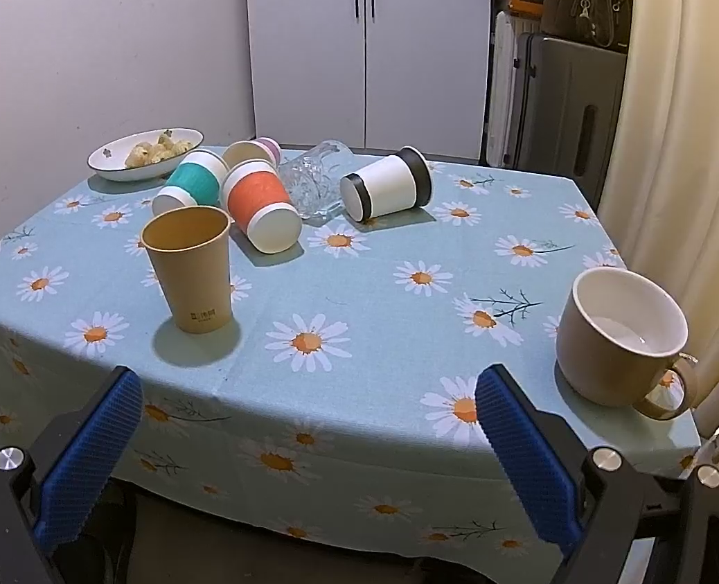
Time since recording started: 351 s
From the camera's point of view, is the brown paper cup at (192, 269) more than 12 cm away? yes
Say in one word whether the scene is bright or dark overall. Bright
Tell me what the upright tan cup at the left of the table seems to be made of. It seems to be made of paper.
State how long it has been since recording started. 351 seconds
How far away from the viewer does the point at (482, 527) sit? 31.2 cm
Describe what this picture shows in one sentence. A gripper with blue pads faces a table with a daisy-print cloth, holding several paper cups, a mug, a clear glass-like item and a dish of food.
